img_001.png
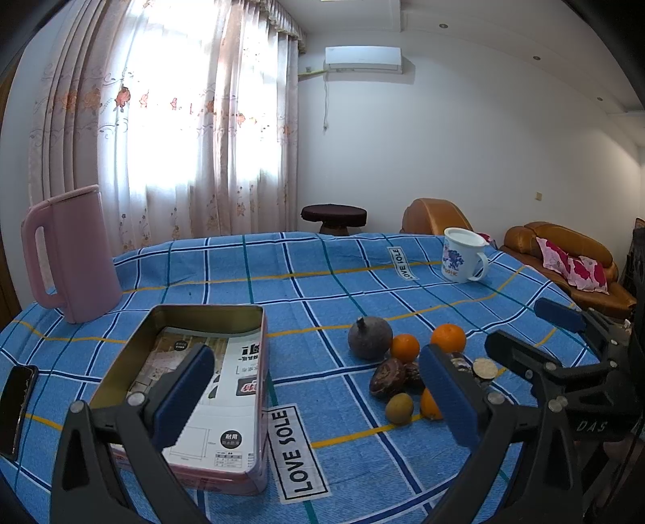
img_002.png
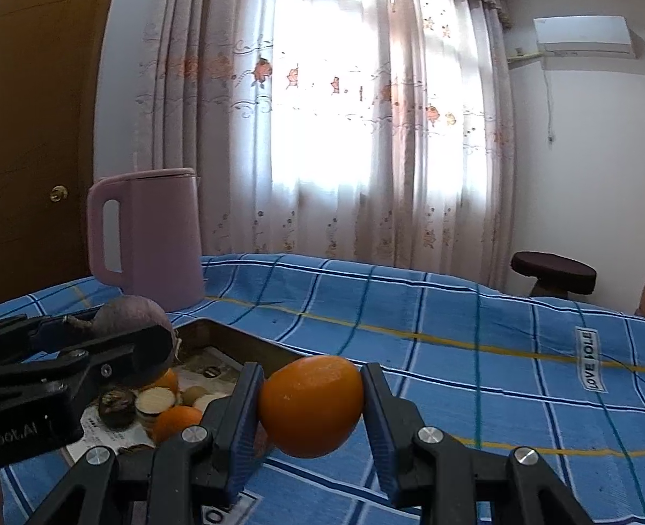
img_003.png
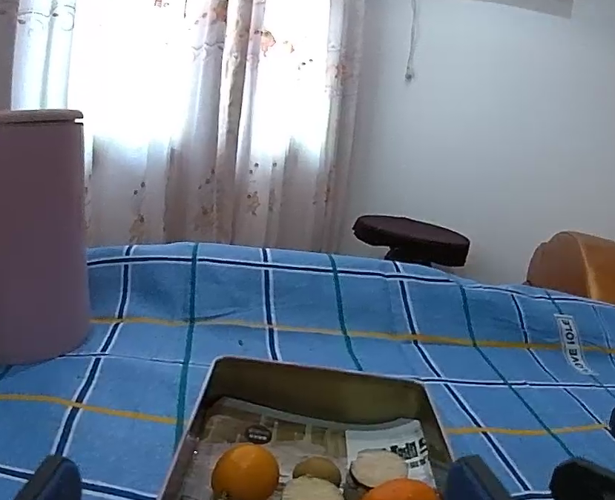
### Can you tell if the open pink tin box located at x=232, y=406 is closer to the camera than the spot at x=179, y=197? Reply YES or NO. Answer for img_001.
YES

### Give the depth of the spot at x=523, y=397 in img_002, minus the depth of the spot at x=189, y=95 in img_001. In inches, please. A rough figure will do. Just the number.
-27

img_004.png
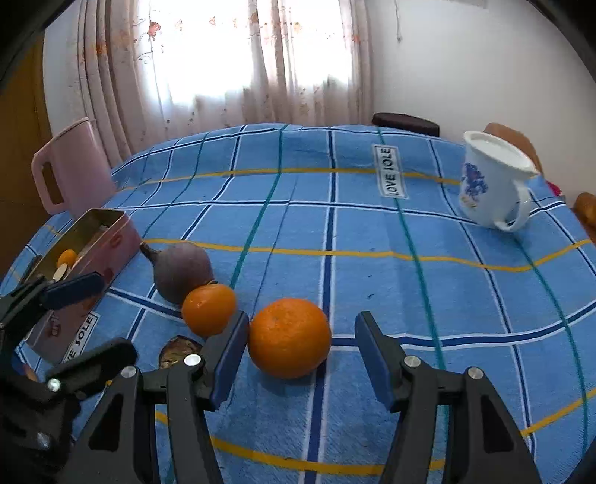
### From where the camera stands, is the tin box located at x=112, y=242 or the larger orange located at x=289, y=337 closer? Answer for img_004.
larger orange

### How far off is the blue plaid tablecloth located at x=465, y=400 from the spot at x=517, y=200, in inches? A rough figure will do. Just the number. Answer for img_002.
96

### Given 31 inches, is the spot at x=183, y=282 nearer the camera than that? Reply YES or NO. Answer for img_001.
YES

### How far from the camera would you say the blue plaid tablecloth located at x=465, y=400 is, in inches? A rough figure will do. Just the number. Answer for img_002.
10

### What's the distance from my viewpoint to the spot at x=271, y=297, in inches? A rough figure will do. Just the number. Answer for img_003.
19

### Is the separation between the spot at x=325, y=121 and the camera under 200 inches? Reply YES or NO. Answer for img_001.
YES

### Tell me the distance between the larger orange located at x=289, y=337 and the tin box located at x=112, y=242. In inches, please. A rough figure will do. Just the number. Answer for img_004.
9

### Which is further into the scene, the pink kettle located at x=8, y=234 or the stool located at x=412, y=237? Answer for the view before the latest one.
stool

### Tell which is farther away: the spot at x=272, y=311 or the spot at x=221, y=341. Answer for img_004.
spot at x=272, y=311

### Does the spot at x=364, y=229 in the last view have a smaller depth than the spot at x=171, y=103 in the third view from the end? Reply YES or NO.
YES

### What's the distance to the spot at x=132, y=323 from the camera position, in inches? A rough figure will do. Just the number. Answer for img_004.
6

